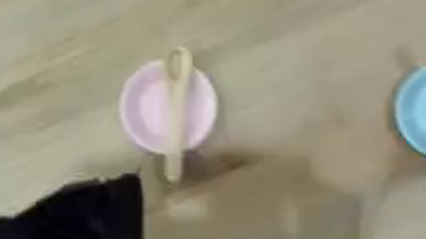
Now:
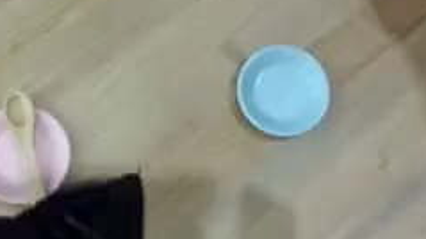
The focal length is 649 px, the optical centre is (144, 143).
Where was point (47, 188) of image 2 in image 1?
[184, 145]
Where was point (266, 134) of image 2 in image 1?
[415, 150]
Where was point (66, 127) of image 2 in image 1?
[218, 92]
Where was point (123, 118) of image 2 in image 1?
[275, 98]
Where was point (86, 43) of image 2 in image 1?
[258, 16]
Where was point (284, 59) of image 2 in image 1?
out of view
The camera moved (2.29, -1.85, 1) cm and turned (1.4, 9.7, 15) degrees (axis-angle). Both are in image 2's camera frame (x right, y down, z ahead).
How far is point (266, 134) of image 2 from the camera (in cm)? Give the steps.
In image 1: (415, 150)
Lens distortion: small
Corrected for the turn = (415, 150) rotated by (-1.4, -9.7, -15) degrees = (290, 112)
Shift in x = 290 − 266 = 24 px
Pixels from centre = 290 − 144 = 146 px
Depth = (focal length × move right − pixels from centre × move ahead) ÷ shift = (649 × 2.29 − 146 × 1) ÷ 24 = (1486.21 − 146) ÷ 24 = 1340.21 ÷ 24 = 55.8 cm
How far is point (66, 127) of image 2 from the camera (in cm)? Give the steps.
In image 1: (218, 92)
Lens distortion: small
Corrected for the turn = (218, 92) rotated by (-1.4, -9.7, -15) degrees = (95, 105)
Shift in x = 95 − 66 = 29 px
Pixels from centre = 95 − 144 = -49 px
Depth = (focal length × move right − pixels from centre × move ahead) ÷ shift = (649 × 2.29 − (-49) × 1) ÷ 29 = (1486.21 − (-49)) ÷ 29 = 1535.21 ÷ 29 = 52.9 cm
